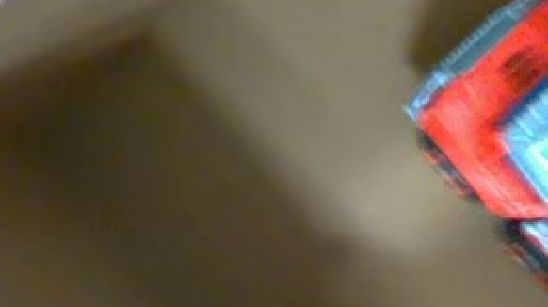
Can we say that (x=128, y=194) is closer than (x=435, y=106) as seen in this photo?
No

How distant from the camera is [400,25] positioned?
0.216 meters

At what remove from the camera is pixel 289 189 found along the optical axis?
224 millimetres

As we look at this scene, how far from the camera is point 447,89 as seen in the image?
0.594 feet

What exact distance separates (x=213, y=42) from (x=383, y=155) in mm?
73

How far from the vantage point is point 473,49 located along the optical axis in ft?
0.601

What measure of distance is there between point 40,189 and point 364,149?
11.8 centimetres

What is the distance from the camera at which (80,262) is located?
0.214 meters

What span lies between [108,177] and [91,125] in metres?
0.020

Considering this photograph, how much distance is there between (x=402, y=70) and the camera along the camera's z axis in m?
0.217

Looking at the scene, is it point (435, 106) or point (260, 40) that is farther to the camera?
point (260, 40)

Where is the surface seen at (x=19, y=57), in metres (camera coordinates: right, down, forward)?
(-0.069, -0.026, 0.172)

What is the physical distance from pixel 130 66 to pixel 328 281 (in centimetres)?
10.6

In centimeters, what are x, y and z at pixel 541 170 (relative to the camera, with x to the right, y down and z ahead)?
(6.7, 0.4, 14.9)

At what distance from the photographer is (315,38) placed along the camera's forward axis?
0.718 feet

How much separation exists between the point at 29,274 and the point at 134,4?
9.0cm

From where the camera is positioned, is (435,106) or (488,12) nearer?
(435,106)

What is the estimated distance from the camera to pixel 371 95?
8.60 inches

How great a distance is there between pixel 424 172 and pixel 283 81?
2.37 inches

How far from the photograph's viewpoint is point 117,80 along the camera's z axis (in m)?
0.226

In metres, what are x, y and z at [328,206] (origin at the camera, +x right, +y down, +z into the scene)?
(0.020, 0.019, 0.222)
